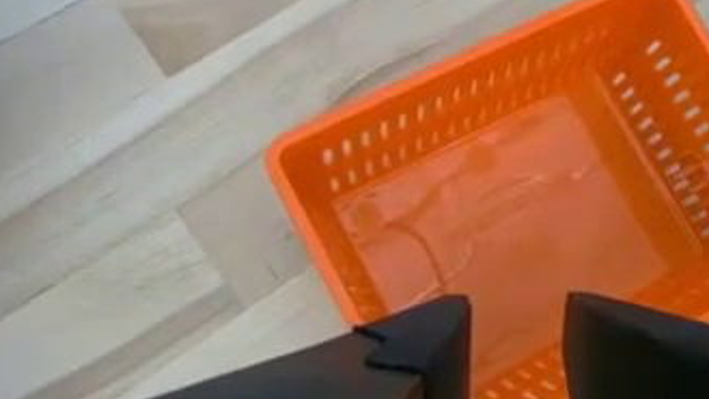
- finger-to-orange basket at (552,210) gap: 181 mm
